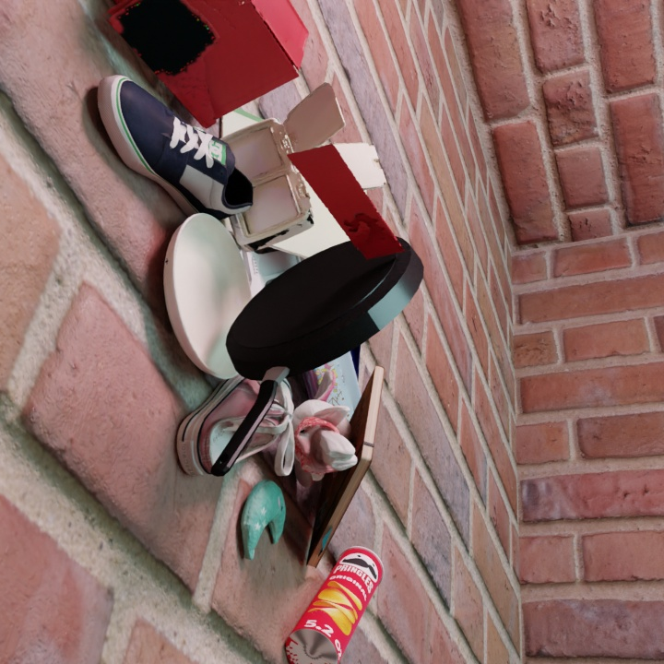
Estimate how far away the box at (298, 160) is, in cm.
97.7
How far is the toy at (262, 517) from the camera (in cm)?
100.0
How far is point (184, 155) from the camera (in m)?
0.845
